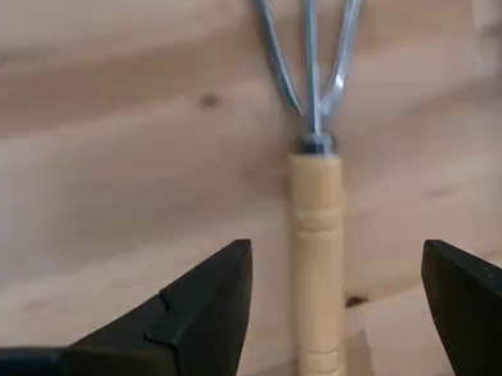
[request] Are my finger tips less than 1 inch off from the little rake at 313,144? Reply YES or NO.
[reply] NO.
